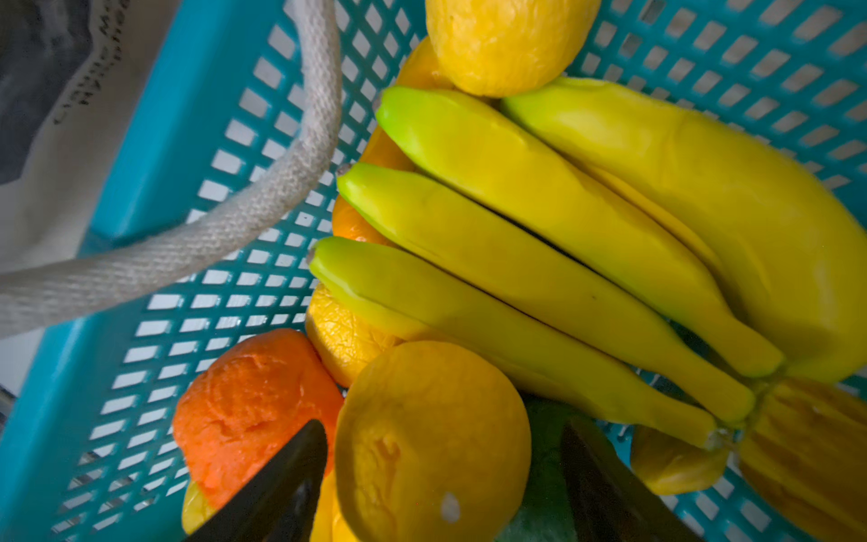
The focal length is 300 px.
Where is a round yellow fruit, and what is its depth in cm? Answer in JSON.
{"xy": [431, 460], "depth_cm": 7.6}
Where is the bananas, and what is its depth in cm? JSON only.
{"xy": [516, 262], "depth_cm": 12.1}
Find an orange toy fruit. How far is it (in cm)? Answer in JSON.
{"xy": [244, 403], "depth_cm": 10.8}
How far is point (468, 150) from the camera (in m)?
0.111
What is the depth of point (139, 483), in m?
0.138
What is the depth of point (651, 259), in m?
0.122
